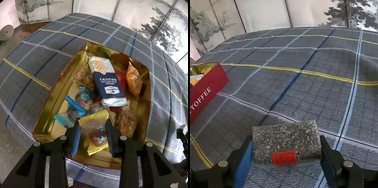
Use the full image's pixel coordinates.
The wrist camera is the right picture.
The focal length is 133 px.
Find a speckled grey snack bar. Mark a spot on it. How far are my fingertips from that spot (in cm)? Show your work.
Where the fingertips would meet: pixel (286, 139), depth ≈ 12.9 cm
Speckled grey snack bar: pixel (285, 141), depth ≈ 10.0 cm
Ahead = object depth - fingertip depth = 10.0 - 12.9 = -2.9 cm
Right of the fingertips ≈ -0.1 cm
Down from the fingertips ≈ -0.7 cm
Straight-line distance = sqrt(ahead^2 + right^2 + down^2) = sqrt((-2.9)^2 + (-0.1)^2 + (-0.7)^2) = 3.0 cm
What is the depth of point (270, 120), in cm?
17.6
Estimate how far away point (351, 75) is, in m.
0.206
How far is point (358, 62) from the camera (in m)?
0.217
